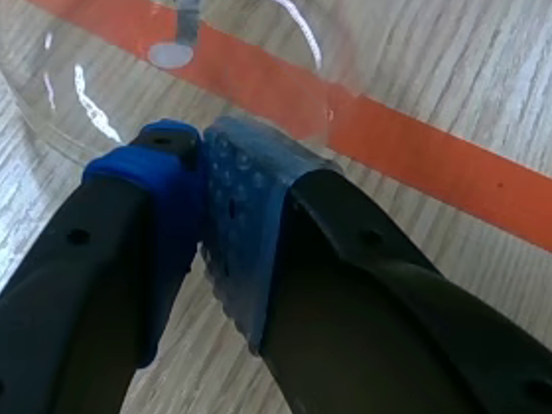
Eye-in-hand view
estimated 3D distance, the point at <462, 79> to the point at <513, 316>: 6.6 centimeters.
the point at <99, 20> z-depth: 20.4 centimeters.
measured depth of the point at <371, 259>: 9.0 centimeters.
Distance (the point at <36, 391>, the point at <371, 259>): 4.0 centimeters.
